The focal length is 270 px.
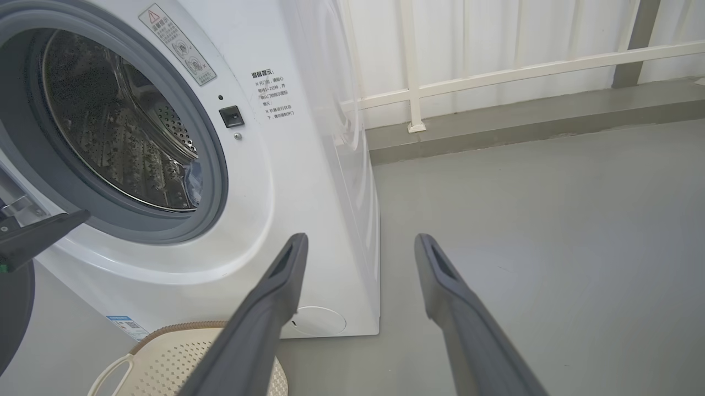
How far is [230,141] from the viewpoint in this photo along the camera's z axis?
304 mm

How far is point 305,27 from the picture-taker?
263 mm

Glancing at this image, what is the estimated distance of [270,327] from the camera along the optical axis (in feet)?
0.21

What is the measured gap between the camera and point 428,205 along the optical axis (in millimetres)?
805

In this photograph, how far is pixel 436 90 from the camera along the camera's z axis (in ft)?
3.15

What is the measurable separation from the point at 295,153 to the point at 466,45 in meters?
0.89

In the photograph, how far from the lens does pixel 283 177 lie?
30.4 cm

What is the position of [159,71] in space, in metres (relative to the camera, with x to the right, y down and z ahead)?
(-0.194, -0.127, 0.261)

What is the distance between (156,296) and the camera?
46.4cm

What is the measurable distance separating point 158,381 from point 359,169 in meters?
0.53

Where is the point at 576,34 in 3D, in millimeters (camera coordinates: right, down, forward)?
(747, -548, 857)

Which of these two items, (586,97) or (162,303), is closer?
(162,303)

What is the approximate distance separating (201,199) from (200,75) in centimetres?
16.3

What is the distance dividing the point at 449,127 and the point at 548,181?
1.313 feet

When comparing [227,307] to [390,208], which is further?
[390,208]

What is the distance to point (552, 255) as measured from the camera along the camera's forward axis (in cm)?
55.9

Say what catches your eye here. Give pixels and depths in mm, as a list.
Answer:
- white railing (497, 76): 931 mm

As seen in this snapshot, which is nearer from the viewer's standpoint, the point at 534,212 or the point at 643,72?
the point at 534,212
